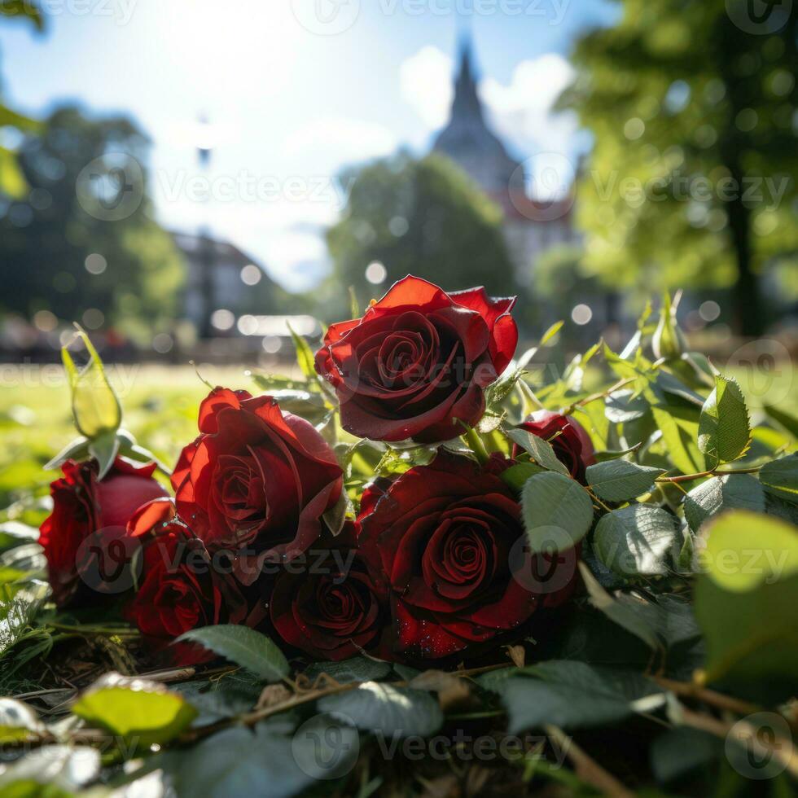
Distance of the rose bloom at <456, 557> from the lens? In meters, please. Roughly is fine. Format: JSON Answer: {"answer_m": 0.42}
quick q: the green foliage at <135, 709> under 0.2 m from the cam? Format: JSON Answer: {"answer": false}
